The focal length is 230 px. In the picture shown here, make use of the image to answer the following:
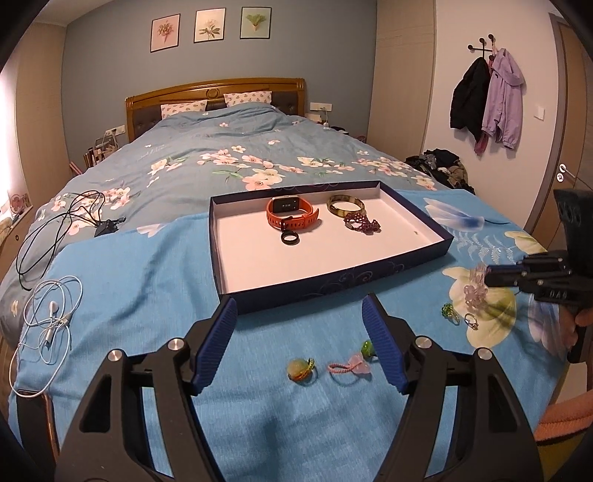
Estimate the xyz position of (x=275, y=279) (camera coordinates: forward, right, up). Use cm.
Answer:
(23.4, -2.4, -4.1)

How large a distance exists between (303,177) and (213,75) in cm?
190.5

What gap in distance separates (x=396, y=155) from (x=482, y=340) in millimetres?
2372

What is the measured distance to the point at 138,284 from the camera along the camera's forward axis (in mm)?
199

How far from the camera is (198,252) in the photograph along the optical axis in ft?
0.849

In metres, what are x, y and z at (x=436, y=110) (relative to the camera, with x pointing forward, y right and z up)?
(1.490, 1.193, 1.123)

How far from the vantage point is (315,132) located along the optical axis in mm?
1354

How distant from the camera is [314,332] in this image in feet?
0.606

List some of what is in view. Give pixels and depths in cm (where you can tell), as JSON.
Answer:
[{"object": "dark red bead bracelet", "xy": [361, 224]}, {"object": "dark blue tray", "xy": [333, 285], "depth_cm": 21.4}, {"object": "mottled bangle", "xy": [345, 205]}, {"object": "clear bead bracelet", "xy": [474, 289]}, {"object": "black ring", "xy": [290, 238]}, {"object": "orange watch", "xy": [292, 217]}]

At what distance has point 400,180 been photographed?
2.519 ft

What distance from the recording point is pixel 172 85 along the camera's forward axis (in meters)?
1.566

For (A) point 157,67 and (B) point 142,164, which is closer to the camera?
(B) point 142,164

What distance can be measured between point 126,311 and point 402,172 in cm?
97.3

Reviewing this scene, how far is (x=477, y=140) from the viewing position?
113.8cm

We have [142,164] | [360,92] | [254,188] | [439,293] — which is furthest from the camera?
[360,92]

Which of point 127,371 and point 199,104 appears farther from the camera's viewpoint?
point 199,104

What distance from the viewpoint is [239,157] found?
777 mm

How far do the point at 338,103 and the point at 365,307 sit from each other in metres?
2.655
